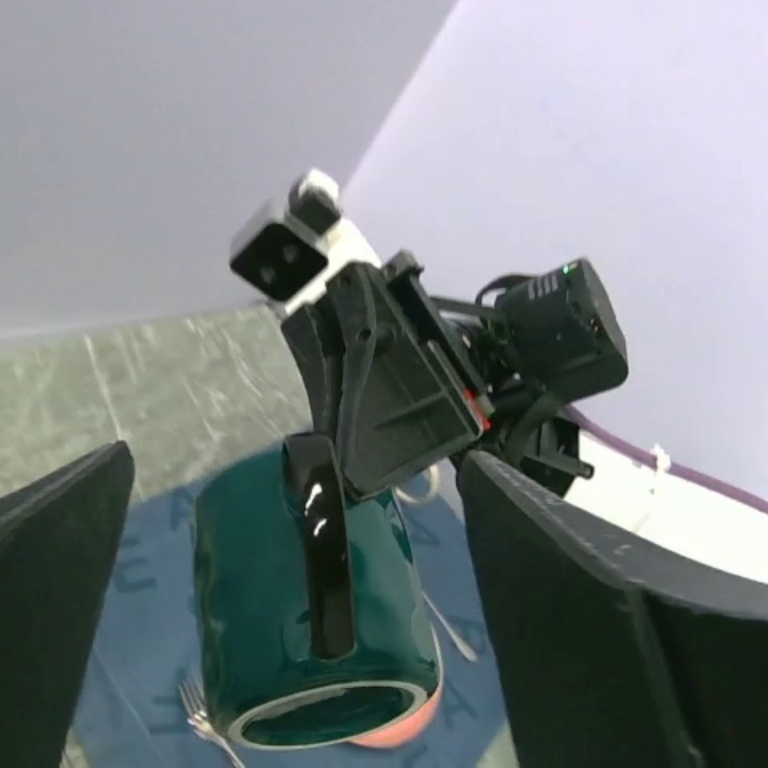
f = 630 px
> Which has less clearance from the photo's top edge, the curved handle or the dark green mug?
The curved handle.
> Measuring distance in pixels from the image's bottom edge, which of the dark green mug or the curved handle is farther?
The curved handle.
